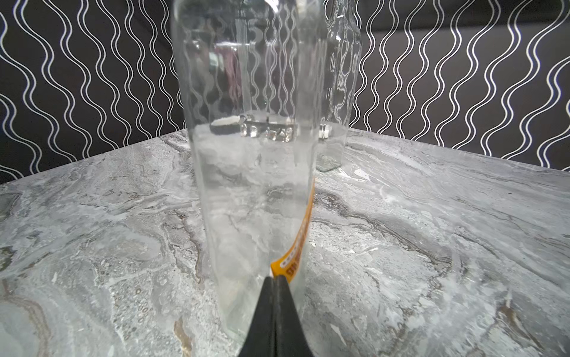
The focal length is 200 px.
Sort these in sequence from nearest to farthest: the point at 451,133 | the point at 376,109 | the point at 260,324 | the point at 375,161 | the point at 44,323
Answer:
the point at 260,324 → the point at 44,323 → the point at 375,161 → the point at 451,133 → the point at 376,109

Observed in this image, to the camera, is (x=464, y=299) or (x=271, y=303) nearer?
(x=271, y=303)

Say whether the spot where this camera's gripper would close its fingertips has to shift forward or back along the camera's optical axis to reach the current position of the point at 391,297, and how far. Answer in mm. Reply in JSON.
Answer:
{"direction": "forward", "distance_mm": 80}

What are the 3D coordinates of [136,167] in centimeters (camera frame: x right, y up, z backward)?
(-25.9, 1.2, -36.8)

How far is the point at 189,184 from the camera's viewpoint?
0.323m

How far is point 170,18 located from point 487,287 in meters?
0.746

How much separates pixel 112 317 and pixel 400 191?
0.367 m

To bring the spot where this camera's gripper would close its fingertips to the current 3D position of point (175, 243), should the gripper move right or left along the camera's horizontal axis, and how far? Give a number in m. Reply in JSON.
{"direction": "left", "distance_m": 0.114}

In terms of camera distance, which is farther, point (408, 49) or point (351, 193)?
point (408, 49)

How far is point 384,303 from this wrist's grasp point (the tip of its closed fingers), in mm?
131

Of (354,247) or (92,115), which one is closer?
(354,247)

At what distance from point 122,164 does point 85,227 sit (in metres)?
0.162

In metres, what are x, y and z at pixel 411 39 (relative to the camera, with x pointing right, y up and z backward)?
(0.306, 0.285, -0.450)

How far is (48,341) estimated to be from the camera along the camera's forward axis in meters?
0.150

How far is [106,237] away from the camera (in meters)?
0.232

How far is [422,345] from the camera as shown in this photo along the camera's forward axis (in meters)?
0.148

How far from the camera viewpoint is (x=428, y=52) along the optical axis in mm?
441

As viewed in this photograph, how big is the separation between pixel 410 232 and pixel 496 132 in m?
0.384

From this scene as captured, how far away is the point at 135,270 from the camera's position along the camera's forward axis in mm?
198

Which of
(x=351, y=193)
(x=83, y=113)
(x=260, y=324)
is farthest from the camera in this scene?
(x=83, y=113)

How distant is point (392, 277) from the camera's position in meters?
0.191

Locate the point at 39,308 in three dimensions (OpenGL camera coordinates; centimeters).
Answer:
(-20.0, -10.6, -16.8)

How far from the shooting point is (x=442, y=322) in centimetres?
16.0

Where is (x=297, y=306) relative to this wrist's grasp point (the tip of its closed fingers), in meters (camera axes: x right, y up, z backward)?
(0.017, -0.054, -0.075)

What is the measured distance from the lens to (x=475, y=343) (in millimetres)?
148

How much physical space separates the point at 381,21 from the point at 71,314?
68.3cm

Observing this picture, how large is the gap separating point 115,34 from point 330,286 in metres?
0.612
